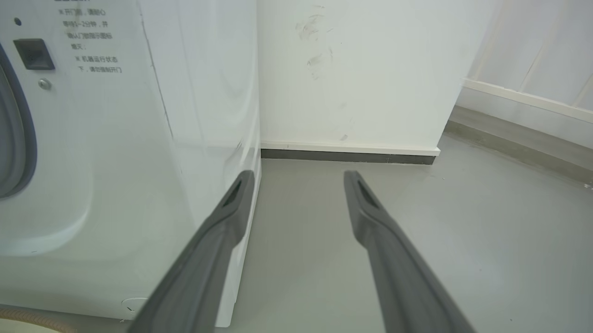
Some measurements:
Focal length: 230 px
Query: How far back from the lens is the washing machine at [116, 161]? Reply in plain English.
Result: 19.1 centimetres.
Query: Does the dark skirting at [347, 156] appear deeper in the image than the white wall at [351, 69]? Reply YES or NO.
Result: YES
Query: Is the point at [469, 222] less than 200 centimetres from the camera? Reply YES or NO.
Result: YES
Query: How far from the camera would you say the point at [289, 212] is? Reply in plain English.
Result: Somewhere near 69.5 centimetres.
